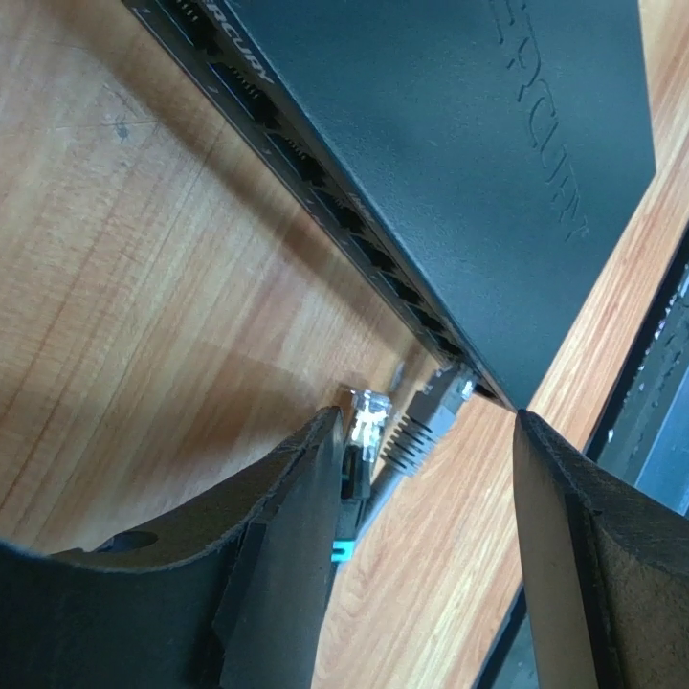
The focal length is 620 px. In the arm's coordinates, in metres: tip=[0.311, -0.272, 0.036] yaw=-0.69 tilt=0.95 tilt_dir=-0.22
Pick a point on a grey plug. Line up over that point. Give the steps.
Grey plug: pixel (432, 417)
Spot straight below the gripper: (368, 400)
Offset right in the image ≈ 0.015 m
Offset up in the image ≈ -0.009 m
Image right, in the arm's axes = (cos(yaw), sin(yaw)) = (cos(-0.69), sin(-0.69)) = (0.771, -0.637)
Image up, in the arm's axes = (-sin(yaw), cos(yaw)) = (0.637, 0.771)
Move = offset right * image right + offset up * image up = 0.015 * (0.771, -0.637) + (-0.009) * (0.637, 0.771) = (0.006, -0.016) m
Target = tip + move = (0.311, -0.272) + (0.006, -0.016) = (0.317, -0.288) m
Length of the move = sqrt(0.006^2 + (-0.016)^2) = 0.017 m
Lined up before the move (within 0.02 m)? 0.017 < 0.02, so yes
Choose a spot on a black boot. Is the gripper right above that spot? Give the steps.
Black boot: pixel (357, 477)
Spot straight below the gripper: (368, 400)
Offset right in the image ≈ -0.009 m
Offset up in the image ≈ -0.017 m
Image right, in the arm's axes = (cos(yaw), sin(yaw)) = (cos(-0.69), sin(-0.69)) = (0.771, -0.637)
Image up, in the arm's axes = (-sin(yaw), cos(yaw)) = (0.637, 0.771)
Move = offset right * image right + offset up * image up = -0.009 * (0.771, -0.637) + (-0.017) * (0.637, 0.771) = (-0.018, -0.007) m
Target = tip + move = (0.311, -0.272) + (-0.018, -0.007) = (0.293, -0.279) m
Length of the move = sqrt((-0.018)^2 + (-0.007)^2) = 0.019 m
Lined up (within 0.02 m)? 0.019 < 0.02, so yes
